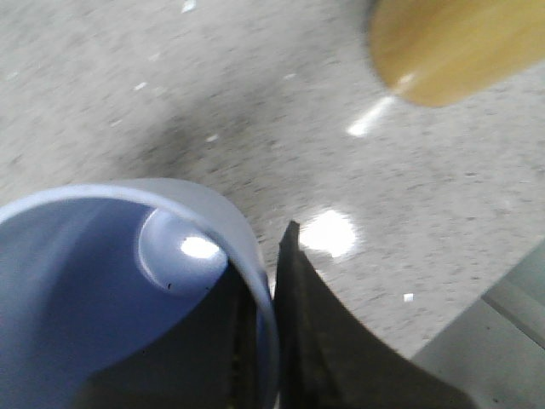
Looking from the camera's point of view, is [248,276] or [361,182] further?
[361,182]

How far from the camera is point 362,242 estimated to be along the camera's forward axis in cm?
24.3

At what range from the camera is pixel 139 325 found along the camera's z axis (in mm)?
164

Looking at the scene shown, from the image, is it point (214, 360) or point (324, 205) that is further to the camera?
point (324, 205)

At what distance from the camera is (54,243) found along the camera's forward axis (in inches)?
5.21

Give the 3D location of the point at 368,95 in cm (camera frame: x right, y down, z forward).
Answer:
(5.6, -5.3, 24.6)

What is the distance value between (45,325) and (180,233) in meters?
0.082

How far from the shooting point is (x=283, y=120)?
0.800ft

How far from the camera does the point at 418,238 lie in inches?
9.63

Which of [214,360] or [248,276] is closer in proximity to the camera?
[214,360]

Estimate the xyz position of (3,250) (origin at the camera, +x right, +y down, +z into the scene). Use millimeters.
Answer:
(-70, 17, 109)

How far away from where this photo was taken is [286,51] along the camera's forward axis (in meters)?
0.246

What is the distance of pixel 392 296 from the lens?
0.242 meters

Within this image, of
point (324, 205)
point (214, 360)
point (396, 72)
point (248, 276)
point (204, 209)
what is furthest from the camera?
point (324, 205)

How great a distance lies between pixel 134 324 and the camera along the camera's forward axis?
0.534 feet

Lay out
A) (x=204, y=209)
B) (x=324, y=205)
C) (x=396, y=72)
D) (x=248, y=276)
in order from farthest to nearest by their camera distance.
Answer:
(x=324, y=205)
(x=396, y=72)
(x=204, y=209)
(x=248, y=276)

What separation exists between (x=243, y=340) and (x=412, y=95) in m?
0.191

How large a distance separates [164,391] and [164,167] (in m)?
0.195

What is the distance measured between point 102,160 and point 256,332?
181 mm

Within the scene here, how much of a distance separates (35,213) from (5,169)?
16.5 centimetres

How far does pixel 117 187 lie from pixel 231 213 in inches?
3.66

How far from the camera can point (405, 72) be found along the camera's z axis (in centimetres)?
21.4

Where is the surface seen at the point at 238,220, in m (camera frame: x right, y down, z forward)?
(-0.016, 0.017, 0.199)
